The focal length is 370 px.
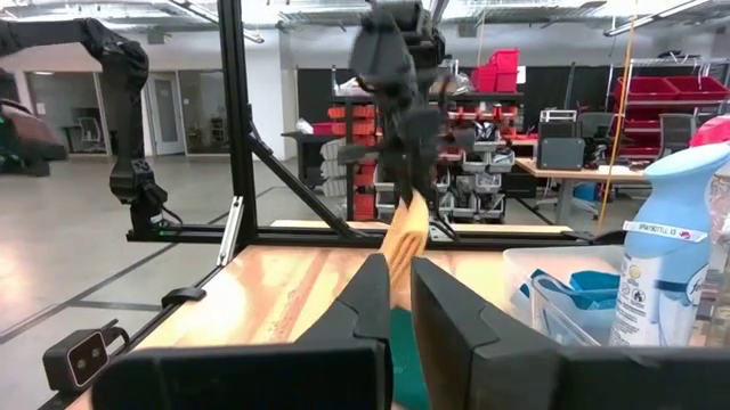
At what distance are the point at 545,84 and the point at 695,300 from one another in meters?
5.064

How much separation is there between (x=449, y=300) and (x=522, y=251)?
523 millimetres

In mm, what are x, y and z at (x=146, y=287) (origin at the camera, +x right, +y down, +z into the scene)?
(-1548, 558, 2578)

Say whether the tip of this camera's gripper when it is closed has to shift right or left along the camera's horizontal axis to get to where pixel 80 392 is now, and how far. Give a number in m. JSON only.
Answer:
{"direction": "left", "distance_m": 0.300}

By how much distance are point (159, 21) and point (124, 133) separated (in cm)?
553.4

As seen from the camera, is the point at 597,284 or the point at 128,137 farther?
the point at 128,137

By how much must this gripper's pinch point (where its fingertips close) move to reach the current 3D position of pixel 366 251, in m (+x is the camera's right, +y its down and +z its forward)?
(-0.011, 0.071, 0.662)

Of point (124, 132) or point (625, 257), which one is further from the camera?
point (124, 132)

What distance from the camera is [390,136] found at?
466 millimetres

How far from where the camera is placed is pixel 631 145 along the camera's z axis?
13.705 feet

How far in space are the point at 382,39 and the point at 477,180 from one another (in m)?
2.066

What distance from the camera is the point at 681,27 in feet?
15.024

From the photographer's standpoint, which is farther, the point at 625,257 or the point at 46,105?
the point at 46,105

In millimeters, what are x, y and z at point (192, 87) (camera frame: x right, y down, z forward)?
(-2528, -1754, 5316)

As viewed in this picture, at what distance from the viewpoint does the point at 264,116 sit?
17.658 ft

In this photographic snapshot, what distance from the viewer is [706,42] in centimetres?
455.6

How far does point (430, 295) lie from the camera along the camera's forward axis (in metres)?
0.079

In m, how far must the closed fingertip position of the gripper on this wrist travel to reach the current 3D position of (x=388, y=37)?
0.354

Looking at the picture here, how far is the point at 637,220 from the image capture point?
1.105 feet

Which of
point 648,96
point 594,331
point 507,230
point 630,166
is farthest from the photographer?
point 648,96

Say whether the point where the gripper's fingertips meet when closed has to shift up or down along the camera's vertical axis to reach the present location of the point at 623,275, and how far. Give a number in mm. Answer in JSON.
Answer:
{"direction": "down", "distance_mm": 46}

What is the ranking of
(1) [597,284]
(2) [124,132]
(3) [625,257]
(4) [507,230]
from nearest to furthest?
(3) [625,257]
(1) [597,284]
(2) [124,132]
(4) [507,230]

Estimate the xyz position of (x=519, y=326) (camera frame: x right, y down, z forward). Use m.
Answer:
(0.027, 0.021, 0.065)

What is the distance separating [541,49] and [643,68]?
1217mm

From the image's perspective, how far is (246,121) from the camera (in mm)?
739

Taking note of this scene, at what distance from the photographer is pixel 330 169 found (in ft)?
10.067

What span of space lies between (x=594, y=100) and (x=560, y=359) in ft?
18.253
